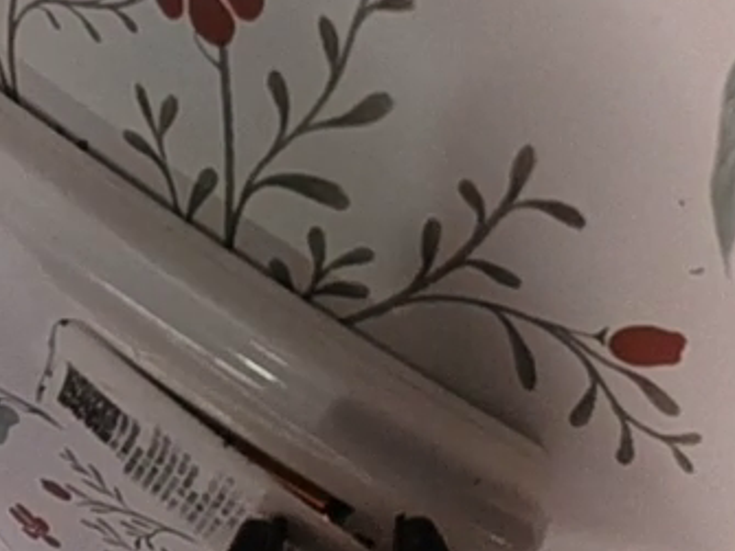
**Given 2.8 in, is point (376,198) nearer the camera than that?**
No

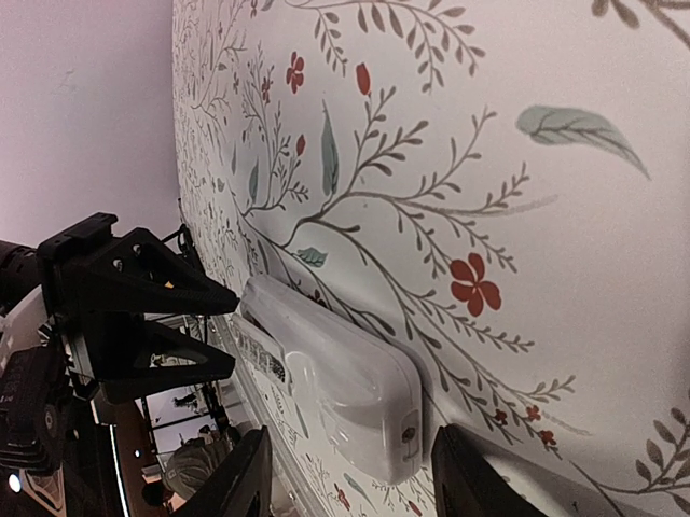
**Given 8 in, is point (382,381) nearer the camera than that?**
Yes

